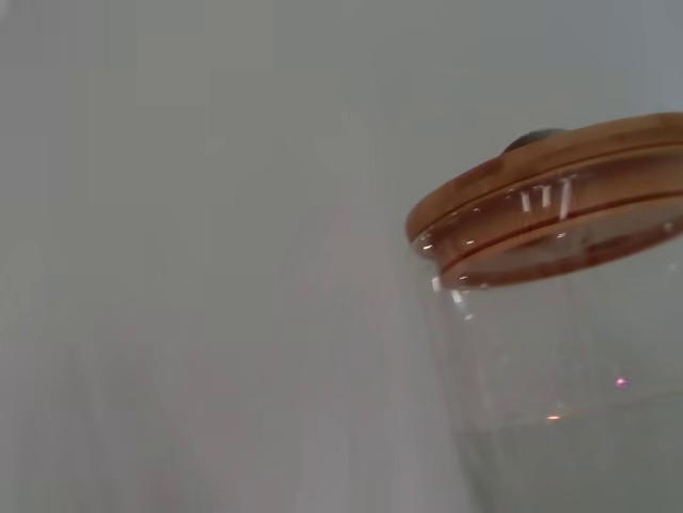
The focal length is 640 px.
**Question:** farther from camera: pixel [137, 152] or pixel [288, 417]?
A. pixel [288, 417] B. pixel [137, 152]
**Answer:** B.

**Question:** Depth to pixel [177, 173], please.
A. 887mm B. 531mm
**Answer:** B.

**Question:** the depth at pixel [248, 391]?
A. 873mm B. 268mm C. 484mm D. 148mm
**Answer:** C.

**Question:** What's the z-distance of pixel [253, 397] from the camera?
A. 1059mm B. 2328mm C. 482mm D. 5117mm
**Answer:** C.

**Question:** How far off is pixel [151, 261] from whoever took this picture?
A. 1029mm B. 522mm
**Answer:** B.

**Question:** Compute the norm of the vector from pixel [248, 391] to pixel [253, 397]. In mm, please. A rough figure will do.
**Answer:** 6mm

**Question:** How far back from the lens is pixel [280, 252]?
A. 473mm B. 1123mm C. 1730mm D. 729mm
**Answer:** A.

